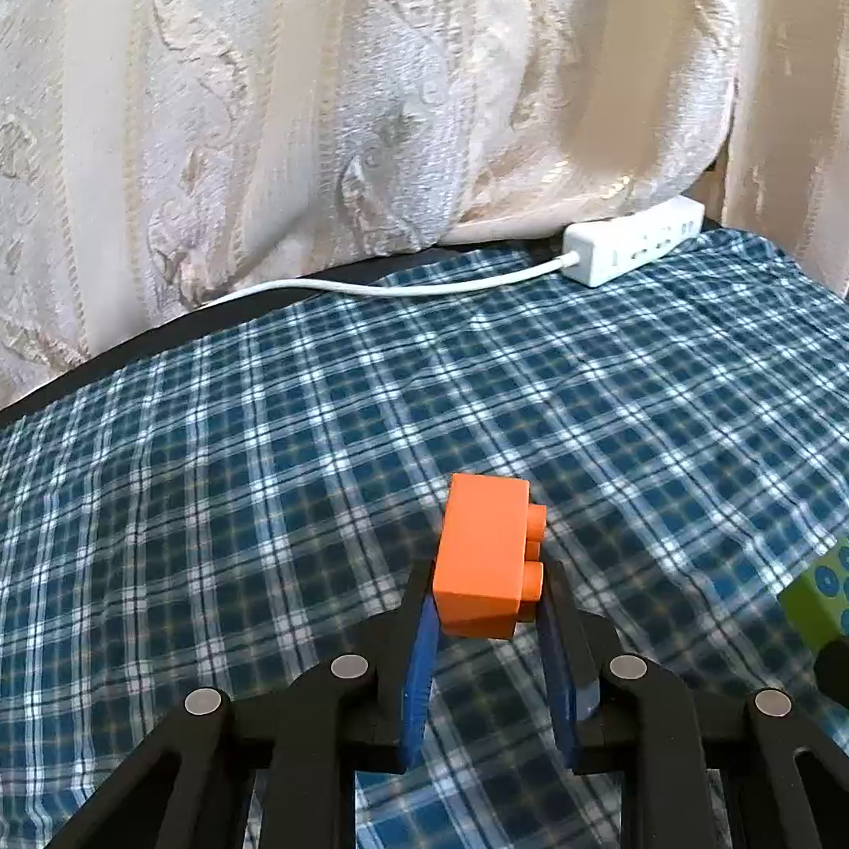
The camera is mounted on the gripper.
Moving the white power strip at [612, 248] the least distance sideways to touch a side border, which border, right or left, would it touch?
right
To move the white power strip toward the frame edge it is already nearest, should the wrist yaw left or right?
left
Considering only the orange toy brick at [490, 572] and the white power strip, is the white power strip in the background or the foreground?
the background
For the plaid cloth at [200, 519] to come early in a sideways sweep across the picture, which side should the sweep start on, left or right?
left
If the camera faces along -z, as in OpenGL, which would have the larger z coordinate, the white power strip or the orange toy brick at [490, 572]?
the orange toy brick
